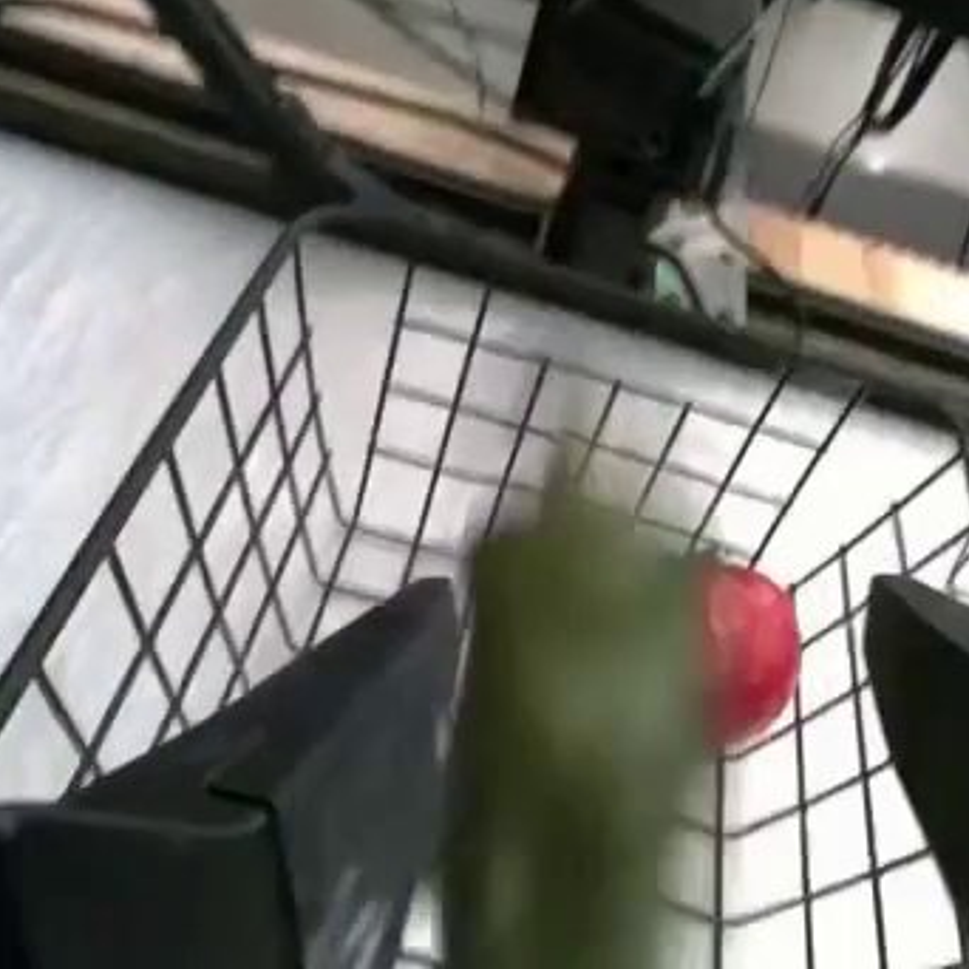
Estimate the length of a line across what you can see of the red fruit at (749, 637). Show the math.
Real size ≈ 5.5 cm
Endpoints: (747, 569), (754, 736)
Apparent size = √((754 − 747)² + (736 − 569)²) = 167 px
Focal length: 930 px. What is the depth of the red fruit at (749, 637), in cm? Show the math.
Depth = focal length × real size ÷ apparent size = 930 × 5.5 ÷ 167 = 30.6 cm
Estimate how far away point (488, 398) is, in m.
0.434
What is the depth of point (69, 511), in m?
0.332
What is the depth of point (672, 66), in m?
0.398
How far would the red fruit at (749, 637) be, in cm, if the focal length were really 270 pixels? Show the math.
Depth = focal length × real size ÷ apparent size = 270 × 5.5 ÷ 167 = 8.9 cm
